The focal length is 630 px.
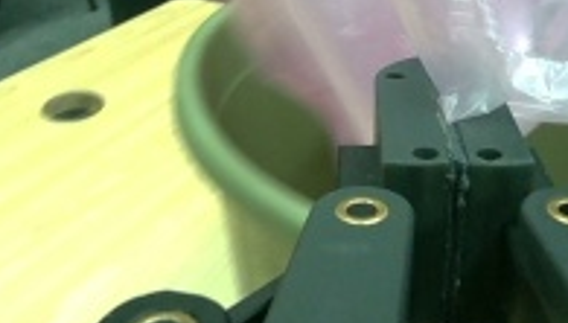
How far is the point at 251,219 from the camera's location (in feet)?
0.587

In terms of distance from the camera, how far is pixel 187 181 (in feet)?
1.612

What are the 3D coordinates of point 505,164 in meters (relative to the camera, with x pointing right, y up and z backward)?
(0.029, 0.000, -0.080)

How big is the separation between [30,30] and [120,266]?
6.128 feet

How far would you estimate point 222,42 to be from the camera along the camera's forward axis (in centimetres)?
25.7

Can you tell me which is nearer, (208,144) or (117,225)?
(208,144)

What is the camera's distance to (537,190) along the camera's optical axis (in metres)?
0.077

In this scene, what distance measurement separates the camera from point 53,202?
18.71 inches

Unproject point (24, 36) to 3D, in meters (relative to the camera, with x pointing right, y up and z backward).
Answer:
(-0.788, 0.392, -2.059)

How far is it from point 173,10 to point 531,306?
0.707 metres

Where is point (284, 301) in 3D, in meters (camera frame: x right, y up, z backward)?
(0.000, -0.013, -0.061)

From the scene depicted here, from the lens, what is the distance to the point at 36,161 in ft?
1.679

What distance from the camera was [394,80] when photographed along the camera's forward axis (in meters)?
0.110

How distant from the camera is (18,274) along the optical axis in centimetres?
42.0

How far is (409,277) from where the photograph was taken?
0.210ft

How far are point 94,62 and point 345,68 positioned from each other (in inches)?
21.63

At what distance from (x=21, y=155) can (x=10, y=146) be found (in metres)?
0.017

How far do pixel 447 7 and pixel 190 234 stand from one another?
35.4cm

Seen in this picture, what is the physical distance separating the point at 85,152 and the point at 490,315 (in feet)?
1.547
